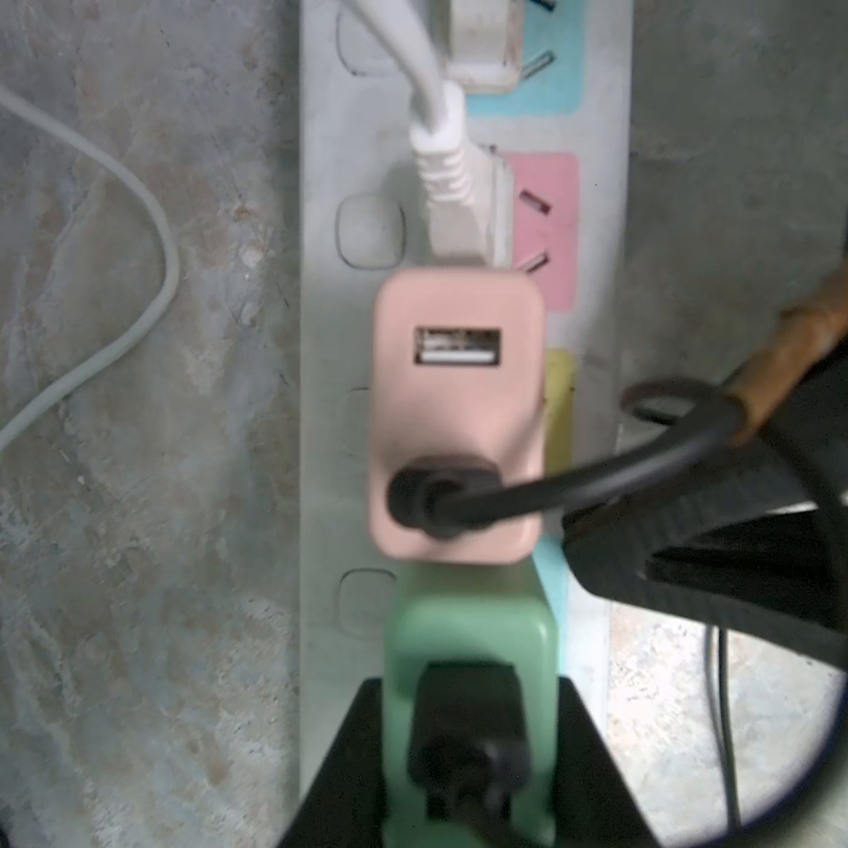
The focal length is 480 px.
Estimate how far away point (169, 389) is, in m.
0.146
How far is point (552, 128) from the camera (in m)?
0.117
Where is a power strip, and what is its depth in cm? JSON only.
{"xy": [556, 125], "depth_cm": 11.7}
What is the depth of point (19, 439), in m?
0.149
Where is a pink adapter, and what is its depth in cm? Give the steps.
Location: (457, 369)
Edges: (371, 412), (542, 418)
Size in the image = √((542 - 371)² + (418 - 412)²) = 171 px
Physical size ≈ 2.5 cm
Depth = focal length · physical size / size in the image = 480 · 2.5 / 171 = 7.0 cm
